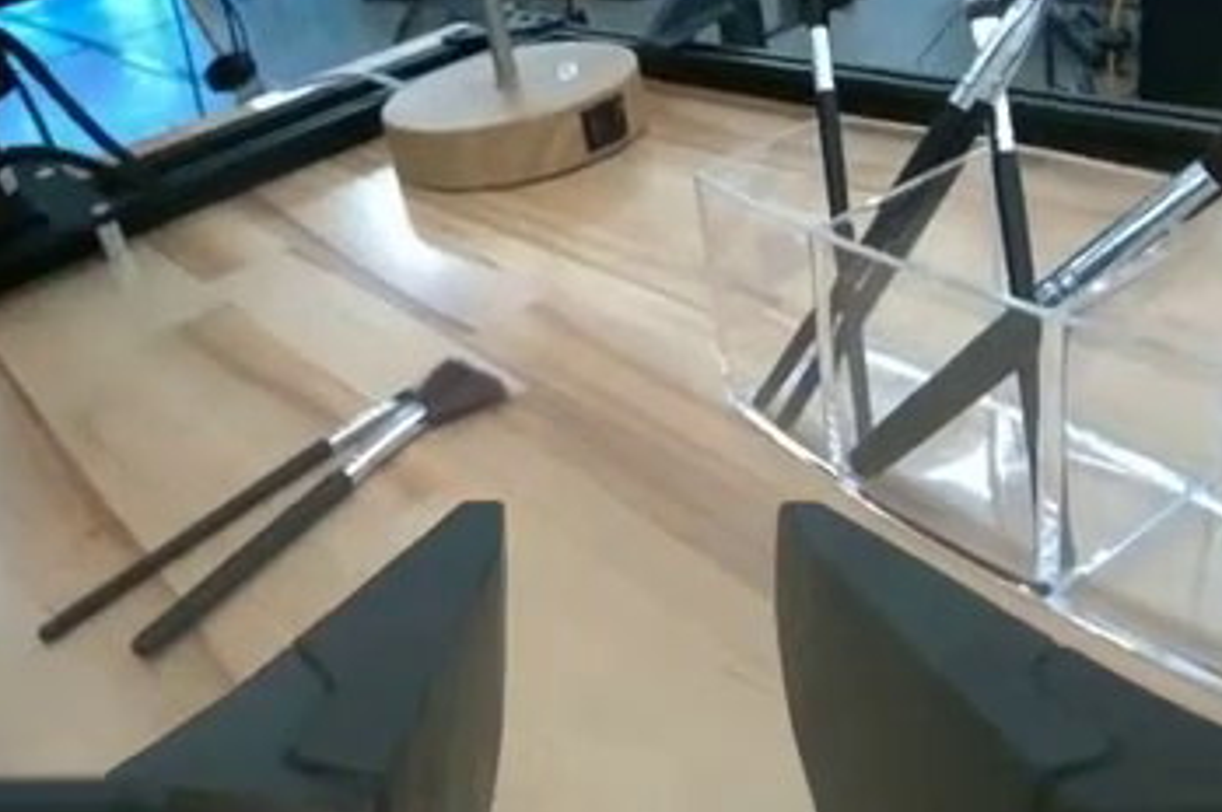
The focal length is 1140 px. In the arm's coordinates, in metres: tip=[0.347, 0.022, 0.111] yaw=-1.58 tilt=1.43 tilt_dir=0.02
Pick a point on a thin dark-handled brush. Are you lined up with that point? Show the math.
Thin dark-handled brush: pixel (463, 386)
Where the gripper would land if it went straight down: below the picture
Error right in the picture ≈ -0.066 m
Error up in the picture ≈ 0.257 m
Picture right, in the arm's axes = (cos(yaw), sin(yaw)) = (cos(-1.58), sin(-1.58)) = (-0.009, -1.000)
Picture up, in the arm's axes = (-sin(yaw), cos(yaw)) = (1.000, -0.009)
Move = error right × picture right + error up × picture up = -0.066 × (-0.009, -1.000) + 0.257 × (1.000, -0.009) = (0.258, 0.064) m
Goal = tip + move = (0.347, 0.022) + (0.258, 0.064) = (0.605, 0.086) m
Distance to move = √(0.258² + 0.064²) = 0.266 m
Lined up (within 0.02 m)? 0.266 ≥ 0.02, so no
